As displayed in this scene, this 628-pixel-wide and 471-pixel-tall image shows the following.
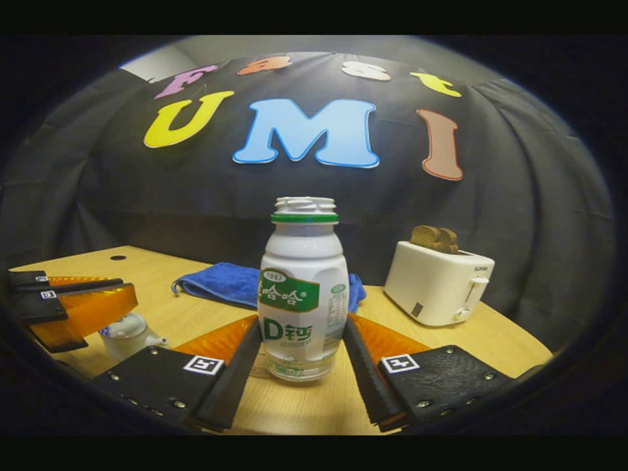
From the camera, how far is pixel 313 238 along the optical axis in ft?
0.354

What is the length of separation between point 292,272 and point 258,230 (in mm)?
407

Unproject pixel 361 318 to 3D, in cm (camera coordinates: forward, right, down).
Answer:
(13.0, 3.7, 6.7)

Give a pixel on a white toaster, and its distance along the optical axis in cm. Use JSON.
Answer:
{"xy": [437, 283], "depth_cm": 26.4}

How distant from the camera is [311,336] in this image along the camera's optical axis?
0.107 m

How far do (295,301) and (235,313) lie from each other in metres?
0.223

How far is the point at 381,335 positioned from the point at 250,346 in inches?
3.19

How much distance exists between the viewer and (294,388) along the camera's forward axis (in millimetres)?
134

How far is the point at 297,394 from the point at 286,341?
9.7 centimetres

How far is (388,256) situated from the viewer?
1.571 ft

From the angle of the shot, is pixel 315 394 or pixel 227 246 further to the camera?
pixel 227 246

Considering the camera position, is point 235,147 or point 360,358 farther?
point 235,147

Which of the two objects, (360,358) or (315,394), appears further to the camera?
(315,394)

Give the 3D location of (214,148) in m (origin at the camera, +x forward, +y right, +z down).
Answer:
(0.443, -0.261, -0.284)

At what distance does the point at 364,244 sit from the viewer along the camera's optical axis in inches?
19.28

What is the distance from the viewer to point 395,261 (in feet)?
1.377

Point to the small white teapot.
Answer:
(126, 334)

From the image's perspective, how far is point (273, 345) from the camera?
11.3cm

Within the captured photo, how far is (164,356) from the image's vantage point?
5.1cm

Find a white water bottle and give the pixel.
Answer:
[303, 294]
